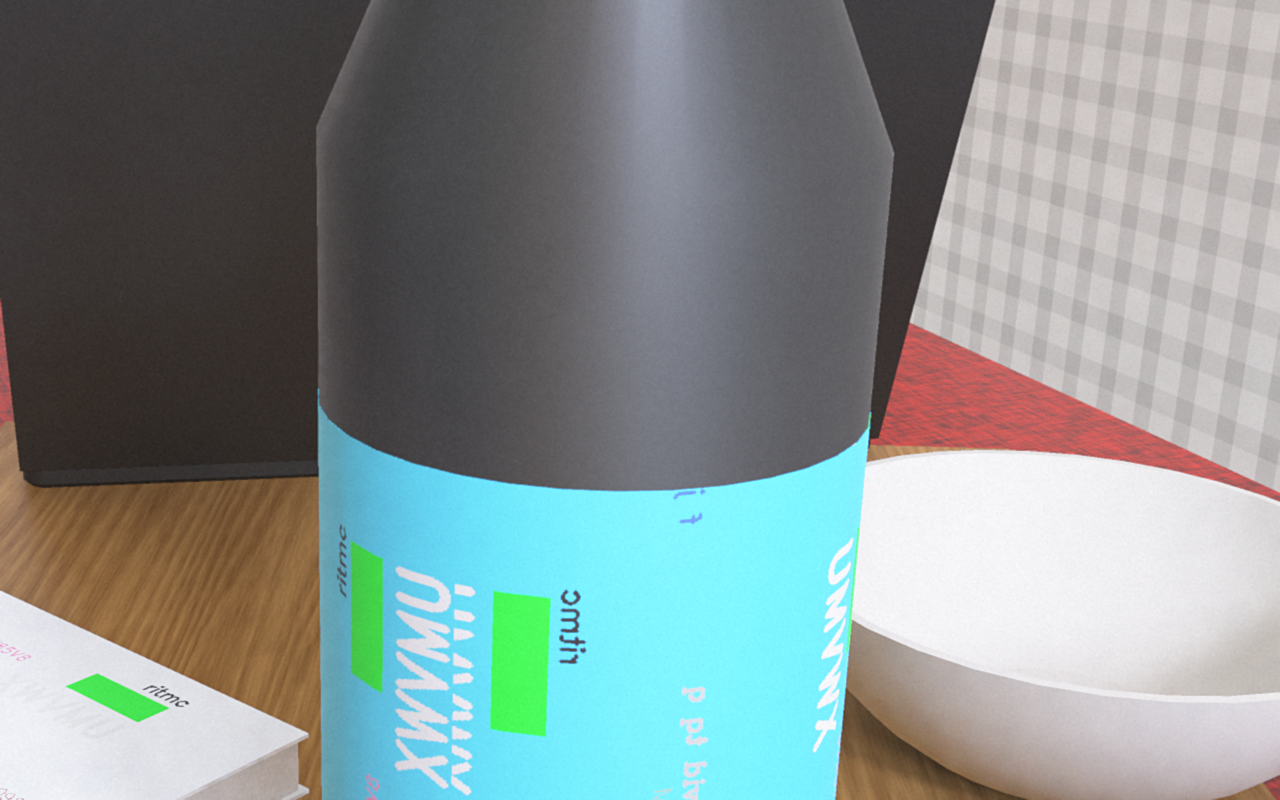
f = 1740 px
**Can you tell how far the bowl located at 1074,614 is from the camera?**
~20.2 in

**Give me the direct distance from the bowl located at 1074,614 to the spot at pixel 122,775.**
~10.7 in

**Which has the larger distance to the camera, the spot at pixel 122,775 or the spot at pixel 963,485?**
the spot at pixel 963,485

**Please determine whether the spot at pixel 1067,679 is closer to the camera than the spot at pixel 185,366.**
yep

